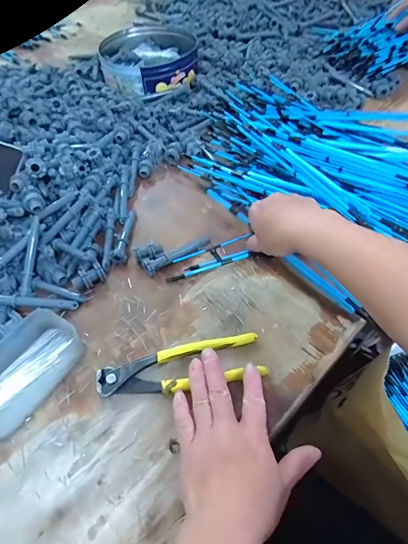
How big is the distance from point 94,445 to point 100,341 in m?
0.11

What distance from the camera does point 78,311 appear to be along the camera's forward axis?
1.403 ft

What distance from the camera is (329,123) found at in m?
0.58

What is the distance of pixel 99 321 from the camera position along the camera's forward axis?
418mm

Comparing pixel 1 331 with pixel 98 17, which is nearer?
pixel 1 331

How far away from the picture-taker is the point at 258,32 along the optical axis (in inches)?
34.50

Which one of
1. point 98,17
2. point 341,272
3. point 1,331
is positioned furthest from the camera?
point 98,17

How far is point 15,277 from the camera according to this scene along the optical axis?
0.43 meters

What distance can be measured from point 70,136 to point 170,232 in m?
0.23

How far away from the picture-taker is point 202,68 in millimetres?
742

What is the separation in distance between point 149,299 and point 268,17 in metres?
0.84

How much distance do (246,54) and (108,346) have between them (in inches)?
27.65

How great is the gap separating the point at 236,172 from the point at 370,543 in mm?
470

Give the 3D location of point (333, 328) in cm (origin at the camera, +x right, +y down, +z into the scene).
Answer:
(14.0, 6.1, 40.1)

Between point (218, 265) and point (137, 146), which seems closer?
point (218, 265)

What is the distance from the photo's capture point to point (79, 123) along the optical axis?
1.934 ft

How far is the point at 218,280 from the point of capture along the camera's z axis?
1.468 ft

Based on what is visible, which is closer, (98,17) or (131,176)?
(131,176)

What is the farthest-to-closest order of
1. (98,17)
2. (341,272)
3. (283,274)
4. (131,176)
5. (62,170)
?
1. (98,17)
2. (131,176)
3. (62,170)
4. (283,274)
5. (341,272)

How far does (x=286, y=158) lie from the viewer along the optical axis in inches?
19.19

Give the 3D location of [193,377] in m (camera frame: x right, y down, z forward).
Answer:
(-0.010, 0.100, 0.349)

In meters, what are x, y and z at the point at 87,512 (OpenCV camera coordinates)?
(-0.097, 0.201, 0.308)

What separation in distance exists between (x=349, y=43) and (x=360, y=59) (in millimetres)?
61
